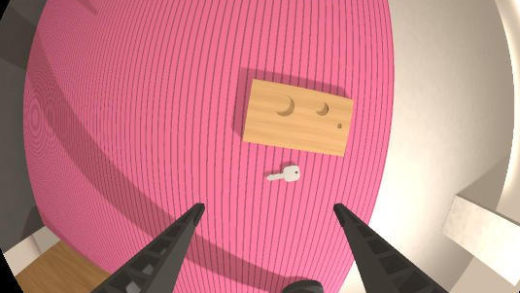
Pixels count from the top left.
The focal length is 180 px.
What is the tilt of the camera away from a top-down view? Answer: ~10 degrees
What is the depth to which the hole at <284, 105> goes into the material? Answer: ~0.003 m
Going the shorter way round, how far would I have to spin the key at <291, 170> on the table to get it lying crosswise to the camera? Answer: ~10 degrees
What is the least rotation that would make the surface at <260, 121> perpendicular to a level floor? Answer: ~90 degrees
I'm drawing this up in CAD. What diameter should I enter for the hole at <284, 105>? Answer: ~0.027 m
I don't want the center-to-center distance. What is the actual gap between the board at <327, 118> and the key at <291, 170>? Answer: ~0.023 m
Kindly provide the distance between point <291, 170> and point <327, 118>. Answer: ~0.087 m
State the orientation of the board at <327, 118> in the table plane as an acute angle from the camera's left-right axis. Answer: ~9 degrees
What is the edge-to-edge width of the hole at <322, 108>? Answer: ~0.019 m
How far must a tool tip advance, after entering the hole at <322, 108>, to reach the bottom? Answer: ~0.003 m
